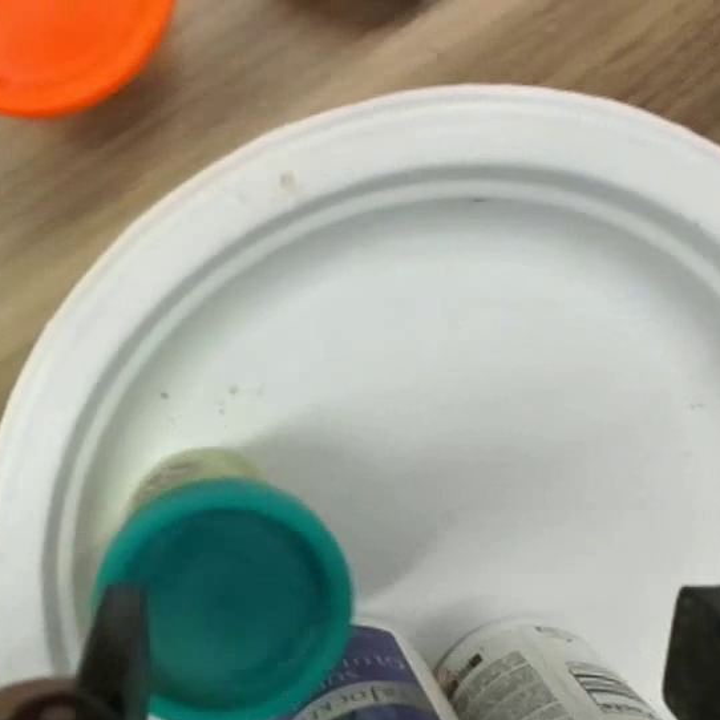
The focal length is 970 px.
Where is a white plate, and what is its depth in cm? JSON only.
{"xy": [481, 300], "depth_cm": 22.8}
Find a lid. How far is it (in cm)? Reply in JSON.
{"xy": [32, 57], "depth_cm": 15.6}
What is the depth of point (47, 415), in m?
0.210
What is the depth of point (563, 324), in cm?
23.1
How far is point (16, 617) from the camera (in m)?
0.225
